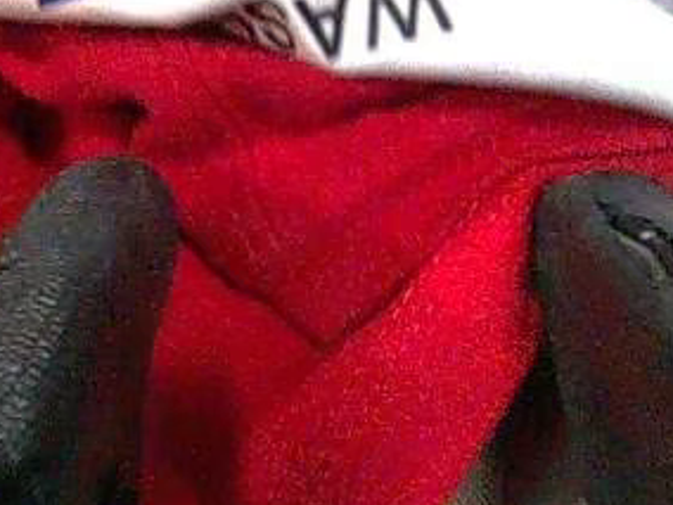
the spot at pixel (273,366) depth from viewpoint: 4.5 in
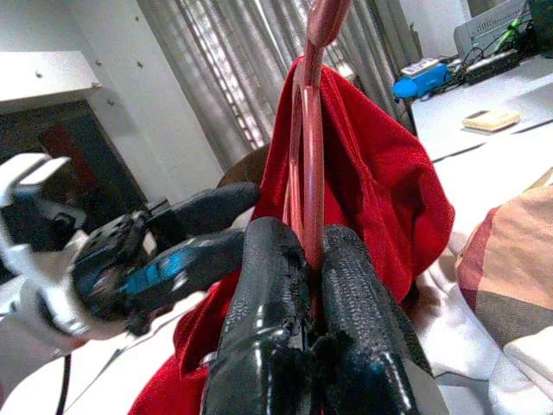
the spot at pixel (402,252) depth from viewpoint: 9.0 in
